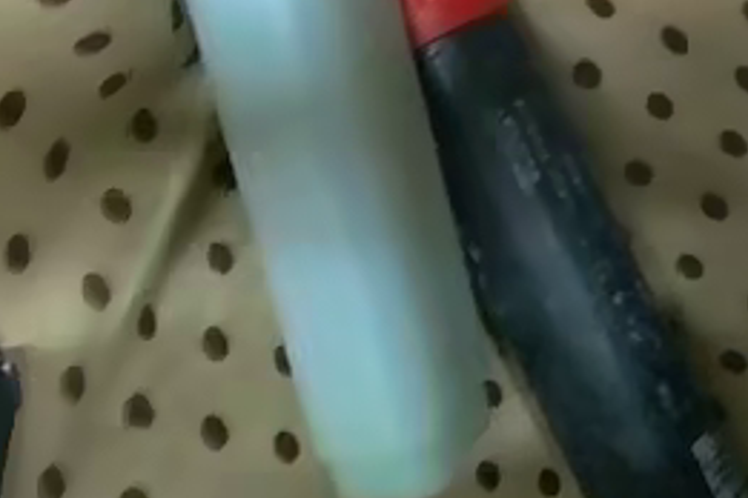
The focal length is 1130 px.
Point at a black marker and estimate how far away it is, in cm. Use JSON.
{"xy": [568, 319], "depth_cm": 11.5}
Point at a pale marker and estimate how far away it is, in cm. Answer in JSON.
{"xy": [299, 147], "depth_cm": 11.5}
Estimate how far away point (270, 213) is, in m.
0.109
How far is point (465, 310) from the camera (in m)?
0.117
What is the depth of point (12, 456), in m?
0.099
